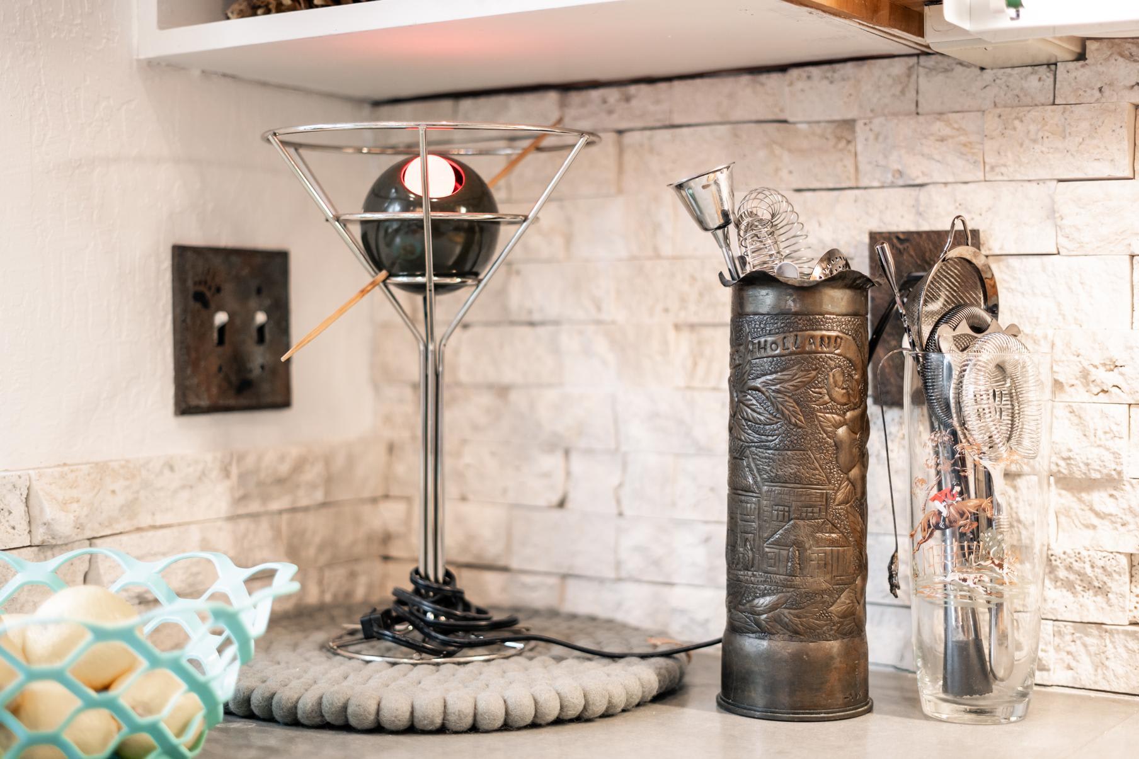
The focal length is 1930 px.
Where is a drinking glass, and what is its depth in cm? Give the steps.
Position in the image: (978, 529)
Edges: (978, 354), (978, 720)
Apparent span = 720 − 354 = 366 px
Physical span ≈ 22.0 cm
Distance = focal length × physical span ÷ apparent span = 1930 × 22.0 ÷ 366 = 116.0 cm
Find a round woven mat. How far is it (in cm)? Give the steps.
Position in the image: (450, 687)
Edges: (238, 684), (682, 674)
Apparent span = √((682 − 238)² + (684 − 674)²) = 444 px
Physical span ≈ 27.5 cm
Distance = focal length × physical span ÷ apparent span = 1930 × 27.5 ÷ 444 = 119.5 cm
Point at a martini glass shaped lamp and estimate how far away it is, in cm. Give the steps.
Position in the image: (426, 268)
Edges: (426, 122), (426, 660)
Apparent span = 660 − 122 = 538 px
Physical span ≈ 35.4 cm
Distance = focal length × physical span ÷ apparent span = 1930 × 35.4 ÷ 538 = 127.0 cm
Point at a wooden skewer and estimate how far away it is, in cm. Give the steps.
Position in the image: (384, 274)
Edges: (281, 360), (559, 123)
Apparent span = √((559 − 281)² + (360 − 123)²) = 365 px
Physical span ≈ 25.2 cm
Distance = focal length × physical span ÷ apparent span = 1930 × 25.2 ÷ 365 = 133.2 cm
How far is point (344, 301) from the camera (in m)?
1.50
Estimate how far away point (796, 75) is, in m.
1.34
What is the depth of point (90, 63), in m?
1.28
